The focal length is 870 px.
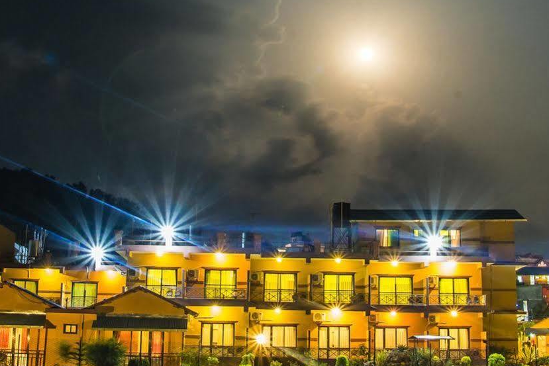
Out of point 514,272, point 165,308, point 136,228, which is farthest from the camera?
point 136,228

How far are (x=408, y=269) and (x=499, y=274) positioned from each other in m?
5.01

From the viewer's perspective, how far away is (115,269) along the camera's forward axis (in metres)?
44.1

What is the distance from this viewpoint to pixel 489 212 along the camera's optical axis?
151 feet

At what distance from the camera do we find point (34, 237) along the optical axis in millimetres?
62743

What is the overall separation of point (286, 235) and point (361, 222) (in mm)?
4436

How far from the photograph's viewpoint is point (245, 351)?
39130mm

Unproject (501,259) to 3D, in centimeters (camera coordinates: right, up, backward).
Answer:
(1171, -394, -4528)

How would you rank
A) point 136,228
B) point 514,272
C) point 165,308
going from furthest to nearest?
point 136,228 → point 514,272 → point 165,308

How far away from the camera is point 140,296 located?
123ft

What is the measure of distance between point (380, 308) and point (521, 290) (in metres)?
40.4

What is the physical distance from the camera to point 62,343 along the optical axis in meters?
36.4

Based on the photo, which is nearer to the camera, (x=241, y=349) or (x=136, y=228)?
(x=241, y=349)

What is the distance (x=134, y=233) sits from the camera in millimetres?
47960

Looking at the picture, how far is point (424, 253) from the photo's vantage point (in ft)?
147

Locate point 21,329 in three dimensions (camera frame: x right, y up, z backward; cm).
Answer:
(-1120, -648, -3840)

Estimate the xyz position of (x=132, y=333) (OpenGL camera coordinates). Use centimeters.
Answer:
(-620, -657, -3786)

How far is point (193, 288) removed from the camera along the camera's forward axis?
4223cm

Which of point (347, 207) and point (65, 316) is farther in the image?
point (347, 207)

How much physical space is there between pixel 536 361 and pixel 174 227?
20457mm

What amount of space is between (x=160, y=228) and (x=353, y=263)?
428 inches

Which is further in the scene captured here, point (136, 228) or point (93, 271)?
point (136, 228)

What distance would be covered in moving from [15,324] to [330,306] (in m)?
14.4
